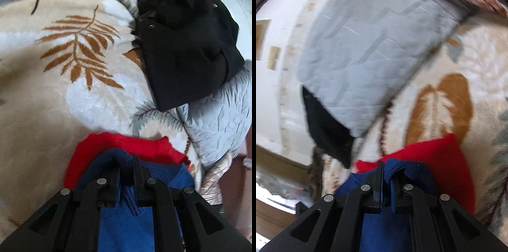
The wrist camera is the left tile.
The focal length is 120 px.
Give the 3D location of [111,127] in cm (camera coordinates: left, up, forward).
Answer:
(1.7, -0.2, 14.1)

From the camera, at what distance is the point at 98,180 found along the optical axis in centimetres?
7.8

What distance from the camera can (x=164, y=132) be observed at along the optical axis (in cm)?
23.2

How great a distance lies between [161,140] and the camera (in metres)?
0.196

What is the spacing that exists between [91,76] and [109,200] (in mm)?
123

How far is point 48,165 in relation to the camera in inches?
3.21

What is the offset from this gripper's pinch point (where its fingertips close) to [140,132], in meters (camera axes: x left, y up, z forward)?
(-0.022, 0.026, 0.049)

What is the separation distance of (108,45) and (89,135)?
0.130 meters

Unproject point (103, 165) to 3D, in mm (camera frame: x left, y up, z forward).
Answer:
(21, -36, 104)

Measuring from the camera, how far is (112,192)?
70mm

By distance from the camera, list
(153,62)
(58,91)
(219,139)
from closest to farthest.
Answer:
(58,91)
(153,62)
(219,139)

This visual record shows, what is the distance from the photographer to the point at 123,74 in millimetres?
170

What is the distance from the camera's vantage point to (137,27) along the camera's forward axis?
197 mm

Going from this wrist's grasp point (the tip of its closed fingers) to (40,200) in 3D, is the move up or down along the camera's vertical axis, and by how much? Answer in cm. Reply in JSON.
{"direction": "down", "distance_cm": 2.9}

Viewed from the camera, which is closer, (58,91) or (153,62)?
(58,91)

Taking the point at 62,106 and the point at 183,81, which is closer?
the point at 62,106

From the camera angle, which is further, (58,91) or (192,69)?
(192,69)

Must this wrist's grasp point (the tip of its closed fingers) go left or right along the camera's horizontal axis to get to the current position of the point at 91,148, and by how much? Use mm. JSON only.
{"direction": "left", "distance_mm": 33}

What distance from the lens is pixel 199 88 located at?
0.654ft

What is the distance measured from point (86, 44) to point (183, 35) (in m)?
0.180

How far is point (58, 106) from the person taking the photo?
0.095 metres

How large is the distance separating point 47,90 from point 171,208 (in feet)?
0.421

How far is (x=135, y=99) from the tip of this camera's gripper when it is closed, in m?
0.092

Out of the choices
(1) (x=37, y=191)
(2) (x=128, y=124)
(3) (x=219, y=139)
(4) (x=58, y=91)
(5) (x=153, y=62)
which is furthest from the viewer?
(3) (x=219, y=139)

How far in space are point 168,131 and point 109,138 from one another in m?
0.164

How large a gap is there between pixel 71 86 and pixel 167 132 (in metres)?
0.204

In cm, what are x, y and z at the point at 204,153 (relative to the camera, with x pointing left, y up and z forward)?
(-32.0, -11.2, 40.3)
